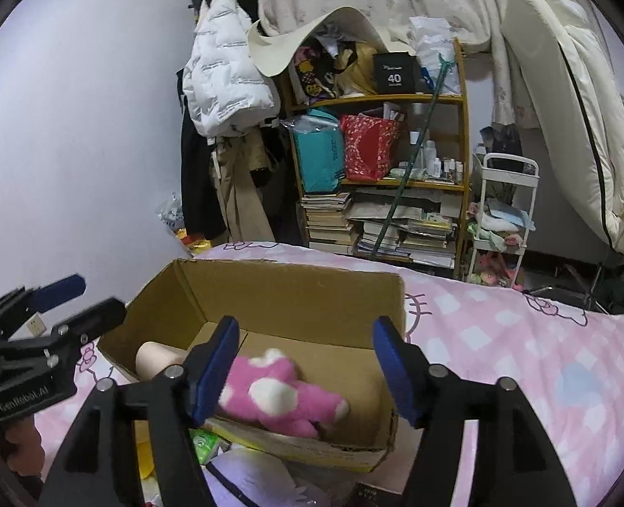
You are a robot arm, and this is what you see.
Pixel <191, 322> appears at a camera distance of 29.2 centimeters.
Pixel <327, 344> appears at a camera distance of 27.4 centimeters.
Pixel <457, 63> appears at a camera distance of 56.3 centimeters.
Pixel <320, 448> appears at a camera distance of 10.1 centimeters.
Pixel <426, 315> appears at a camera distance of 29.9 centimeters.
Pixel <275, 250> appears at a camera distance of 51.9 centimeters.
